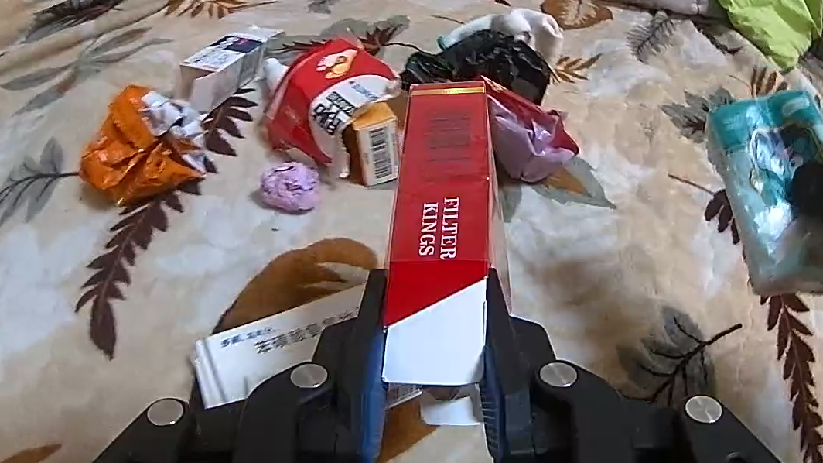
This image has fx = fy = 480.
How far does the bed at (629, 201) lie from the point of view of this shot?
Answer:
approximately 11.6 inches
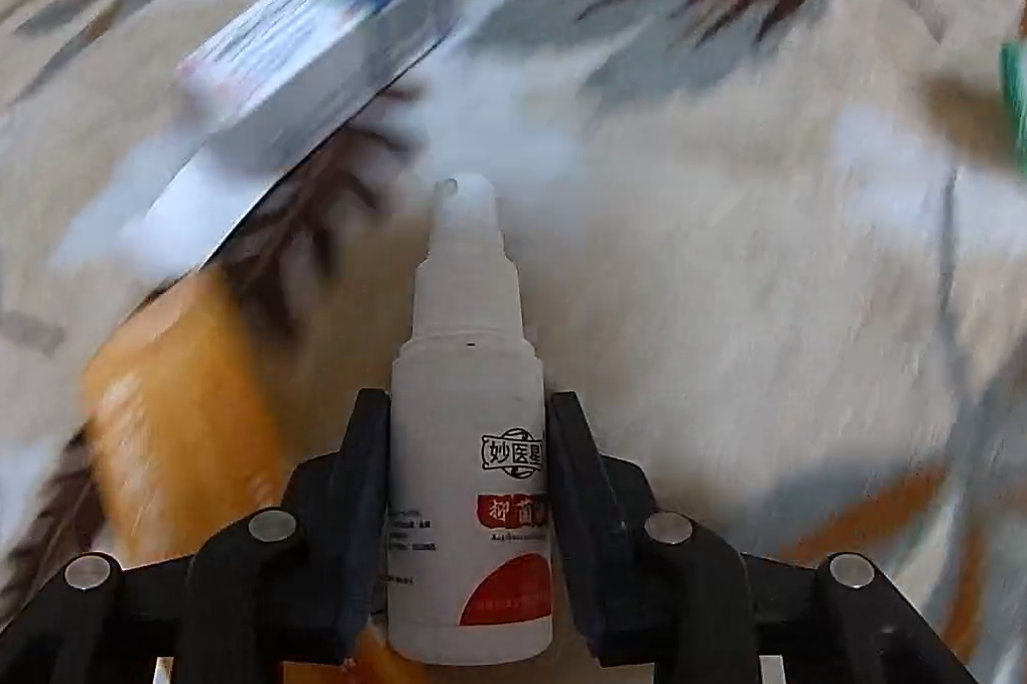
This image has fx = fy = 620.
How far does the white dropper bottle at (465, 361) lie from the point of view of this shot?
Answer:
approximately 4.3 inches
